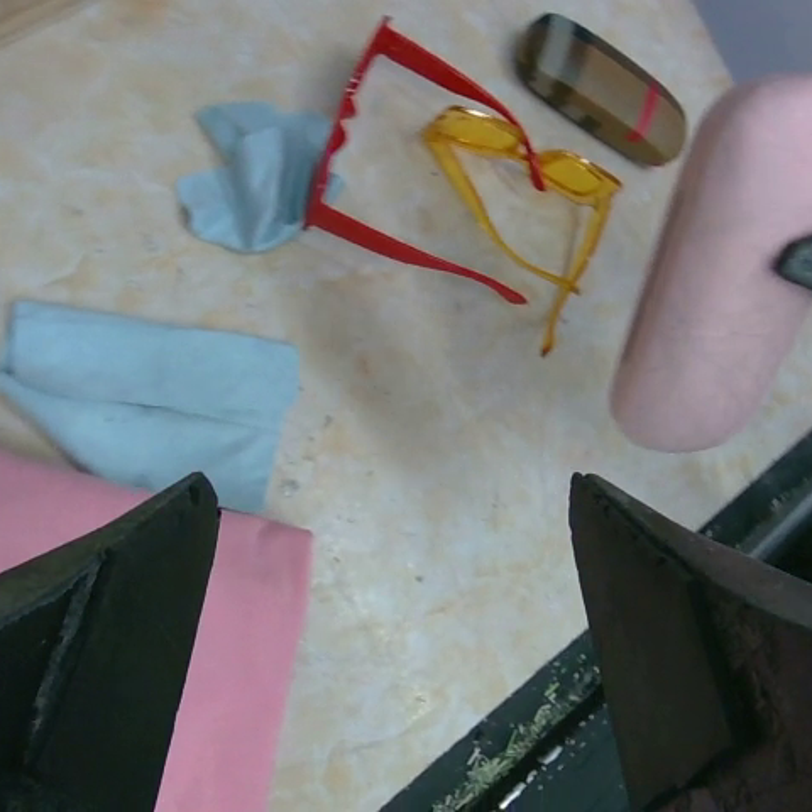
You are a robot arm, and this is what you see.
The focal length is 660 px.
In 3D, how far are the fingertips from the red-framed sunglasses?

Roughly 246 mm.

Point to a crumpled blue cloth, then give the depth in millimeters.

x=242, y=170, 358 mm

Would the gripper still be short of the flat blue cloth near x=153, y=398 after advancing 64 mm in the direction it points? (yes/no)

Yes.

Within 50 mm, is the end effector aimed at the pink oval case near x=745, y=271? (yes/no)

No.

